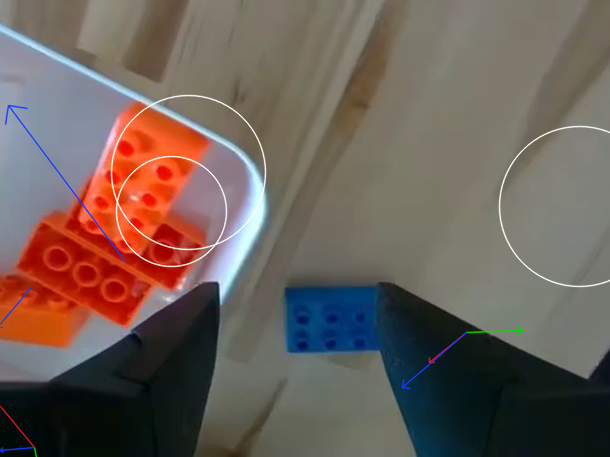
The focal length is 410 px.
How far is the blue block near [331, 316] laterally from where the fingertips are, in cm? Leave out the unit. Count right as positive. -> 2.5
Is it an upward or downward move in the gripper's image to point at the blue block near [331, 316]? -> down
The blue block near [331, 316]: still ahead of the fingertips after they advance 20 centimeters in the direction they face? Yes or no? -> no
